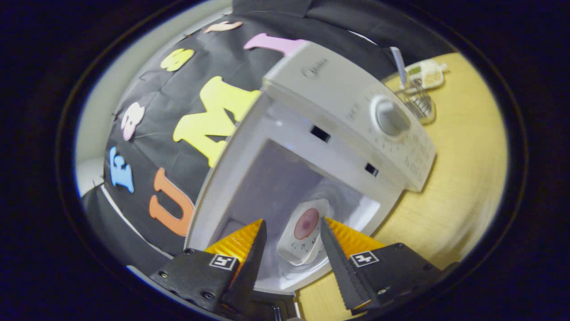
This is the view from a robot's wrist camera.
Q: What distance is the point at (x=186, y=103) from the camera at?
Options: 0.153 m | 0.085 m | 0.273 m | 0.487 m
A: 0.487 m
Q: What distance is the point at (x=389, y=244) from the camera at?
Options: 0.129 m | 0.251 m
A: 0.129 m
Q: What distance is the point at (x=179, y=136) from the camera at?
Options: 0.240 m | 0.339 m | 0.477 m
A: 0.477 m
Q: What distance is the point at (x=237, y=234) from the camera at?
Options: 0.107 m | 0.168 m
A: 0.107 m
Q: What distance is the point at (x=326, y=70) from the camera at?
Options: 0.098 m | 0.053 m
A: 0.098 m
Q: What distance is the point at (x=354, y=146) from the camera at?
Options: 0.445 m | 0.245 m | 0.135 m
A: 0.135 m
